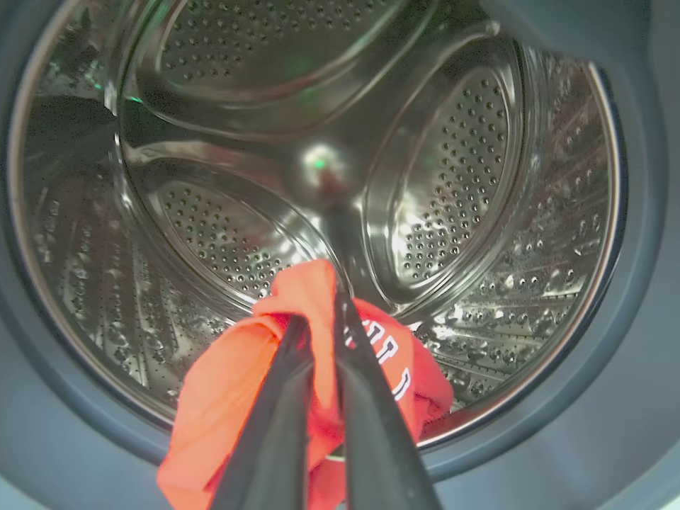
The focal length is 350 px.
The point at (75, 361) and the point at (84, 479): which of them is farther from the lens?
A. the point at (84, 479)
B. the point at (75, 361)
B. the point at (75, 361)
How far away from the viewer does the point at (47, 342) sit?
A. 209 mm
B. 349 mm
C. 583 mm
A. 209 mm
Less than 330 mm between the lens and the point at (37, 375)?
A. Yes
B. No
A. Yes
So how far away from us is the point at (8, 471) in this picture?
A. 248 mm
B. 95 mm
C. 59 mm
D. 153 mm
D. 153 mm
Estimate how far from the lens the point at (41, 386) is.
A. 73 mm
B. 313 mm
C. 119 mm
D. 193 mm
D. 193 mm
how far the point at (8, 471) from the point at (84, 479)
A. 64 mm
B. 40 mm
B. 40 mm
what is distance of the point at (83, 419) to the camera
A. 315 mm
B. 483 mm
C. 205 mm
C. 205 mm
